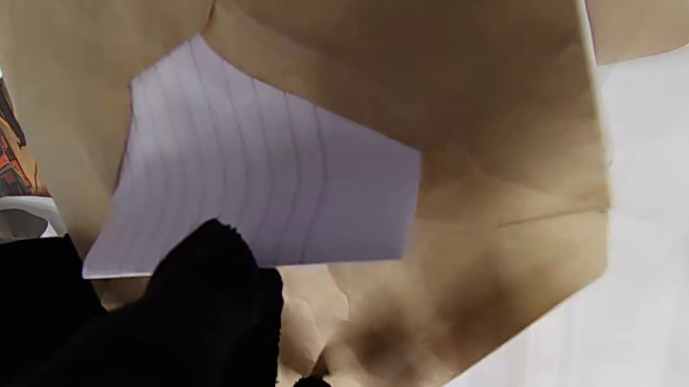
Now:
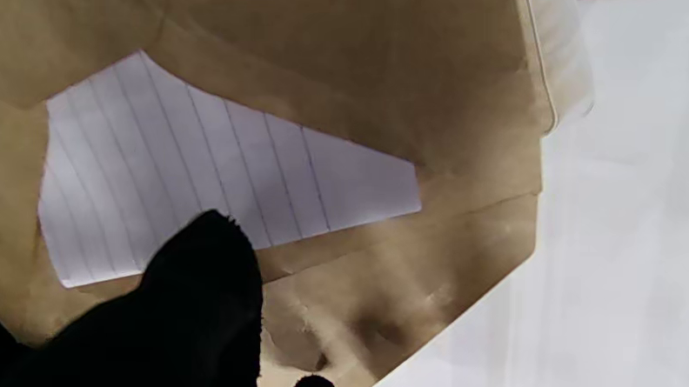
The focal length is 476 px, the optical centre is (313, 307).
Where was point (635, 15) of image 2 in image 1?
[652, 83]
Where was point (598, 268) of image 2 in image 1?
[616, 319]
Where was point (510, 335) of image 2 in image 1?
[527, 383]
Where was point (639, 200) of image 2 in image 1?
[658, 255]
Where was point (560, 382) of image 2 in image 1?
out of view
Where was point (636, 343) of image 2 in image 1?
out of view
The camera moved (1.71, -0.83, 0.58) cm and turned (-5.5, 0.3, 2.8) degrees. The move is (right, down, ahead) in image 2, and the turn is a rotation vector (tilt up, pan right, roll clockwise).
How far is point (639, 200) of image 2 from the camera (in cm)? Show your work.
In image 1: (658, 255)
Lens distortion: small
With the camera's turn undone = (658, 255) rotated by (5.5, -0.3, -2.8) degrees = (656, 191)
Disparity in x = 656 - 639 = 17 px
Pixels from centre = 656 - 313 = 343 px
Depth = (focal length * move right - pixels from centre * move ahead) / disparity = (476 * 1.71 - 343 * 0.58) / 17 = (813.96 - 198.94) / 17 = 615.02 / 17 = 36.2 cm
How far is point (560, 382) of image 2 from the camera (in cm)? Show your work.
In image 1: out of view, so can't triangulate
Estimated depth ≈ 45.8 cm
